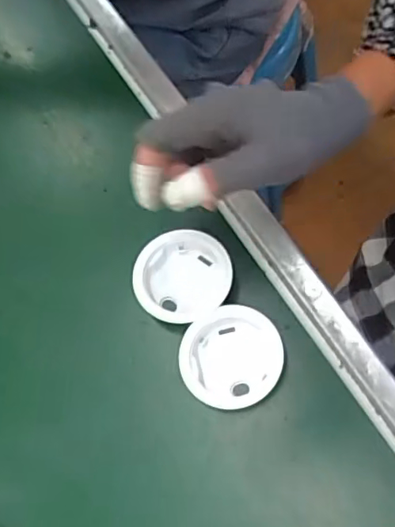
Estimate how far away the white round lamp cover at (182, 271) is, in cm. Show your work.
Edges: (132, 276), (233, 276)
True size ≈ 7.8 cm
Size in pixels = 233 − 132 = 101 px
Focal length ≈ 540 px
Distance from the camera = focal length × true size ÷ size in pixels = 540 × 7.8 ÷ 101 = 41.7 cm
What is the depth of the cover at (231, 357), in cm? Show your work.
Edges: (178, 357), (284, 357)
True size ≈ 7.8 cm
Size in pixels = 284 − 178 = 106 px
Distance from the camera = focal length × true size ÷ size in pixels = 540 × 7.8 ÷ 106 = 39.7 cm
